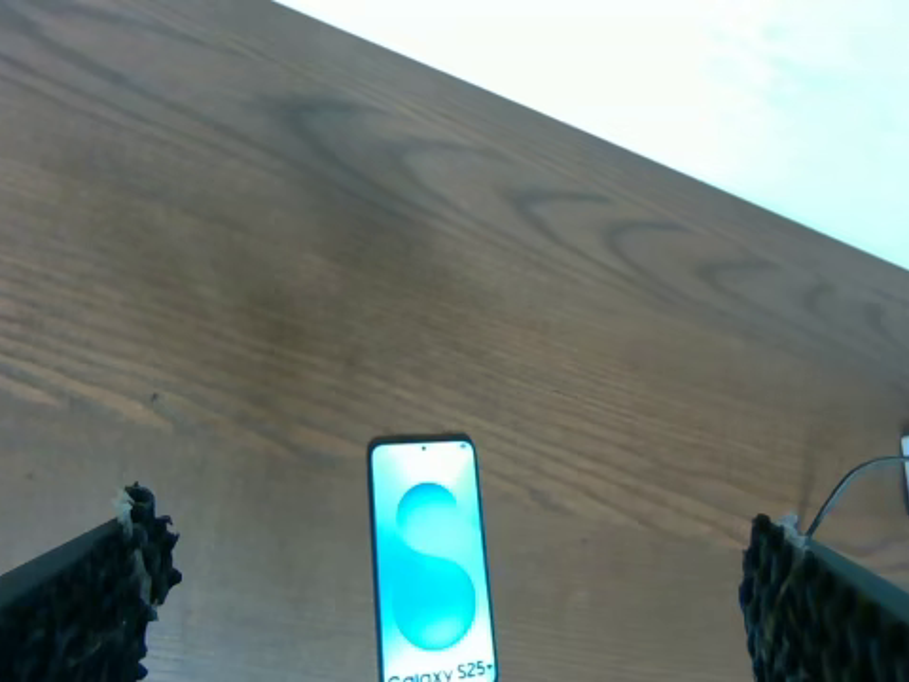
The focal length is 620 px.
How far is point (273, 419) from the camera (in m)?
0.394
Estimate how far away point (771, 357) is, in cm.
57.7
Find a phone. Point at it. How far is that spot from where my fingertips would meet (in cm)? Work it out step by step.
Where the fingertips would meet: pixel (455, 559), depth ~ 9.5 cm
Phone: pixel (425, 493), depth ~ 40.5 cm
Ahead = object depth - fingertip depth = 40.5 - 9.5 = 31.0 cm
Right of the fingertips ~ -2.3 cm
Down from the fingertips ~ 6.6 cm
Distance = sqrt(ahead**2 + right**2 + down**2) = sqrt(31.0**2 + (-2.3)**2 + 6.6**2) = 31.8 cm
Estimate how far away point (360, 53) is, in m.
0.511
